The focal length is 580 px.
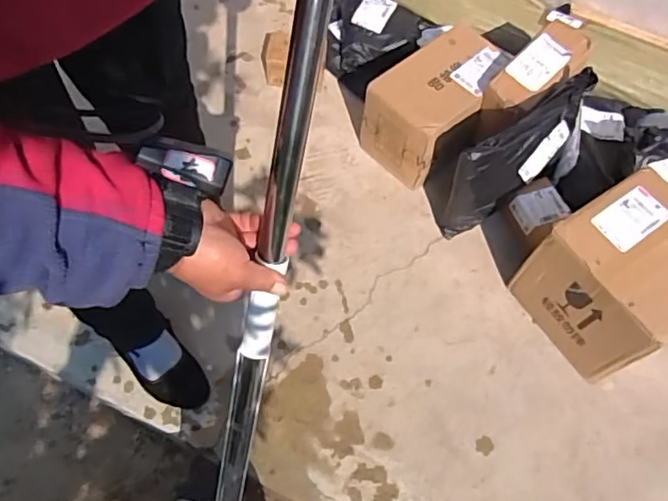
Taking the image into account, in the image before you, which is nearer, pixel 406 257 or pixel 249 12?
pixel 406 257

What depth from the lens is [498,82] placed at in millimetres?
1072

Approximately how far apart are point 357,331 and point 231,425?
46.4cm

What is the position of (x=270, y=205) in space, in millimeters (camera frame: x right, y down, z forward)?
(-52, -37, 482)

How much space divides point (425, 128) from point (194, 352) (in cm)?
58.6

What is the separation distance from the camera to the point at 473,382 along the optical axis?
104.0 centimetres

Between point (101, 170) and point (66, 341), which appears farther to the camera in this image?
point (66, 341)

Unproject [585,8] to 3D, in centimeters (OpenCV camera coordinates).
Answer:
(59.0, -56.8, 135.1)

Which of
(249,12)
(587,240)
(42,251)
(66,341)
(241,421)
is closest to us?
(42,251)

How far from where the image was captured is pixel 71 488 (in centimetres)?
105.6

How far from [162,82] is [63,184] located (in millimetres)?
447

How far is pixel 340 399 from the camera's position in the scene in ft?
3.33

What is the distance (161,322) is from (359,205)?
1.541 feet

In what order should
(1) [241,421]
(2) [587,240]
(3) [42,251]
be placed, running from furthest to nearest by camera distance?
(2) [587,240] > (1) [241,421] > (3) [42,251]

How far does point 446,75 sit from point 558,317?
19.98 inches

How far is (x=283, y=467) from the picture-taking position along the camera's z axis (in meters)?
0.96

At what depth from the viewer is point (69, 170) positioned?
38.4 centimetres

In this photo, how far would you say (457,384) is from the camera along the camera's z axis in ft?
3.41

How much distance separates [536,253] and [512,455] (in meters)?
0.36

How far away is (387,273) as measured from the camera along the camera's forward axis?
1137mm

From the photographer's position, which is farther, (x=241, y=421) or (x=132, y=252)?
(x=241, y=421)

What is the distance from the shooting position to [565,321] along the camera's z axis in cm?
101.4

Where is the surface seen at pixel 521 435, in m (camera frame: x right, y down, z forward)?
(0.332, 0.328, 1.005)
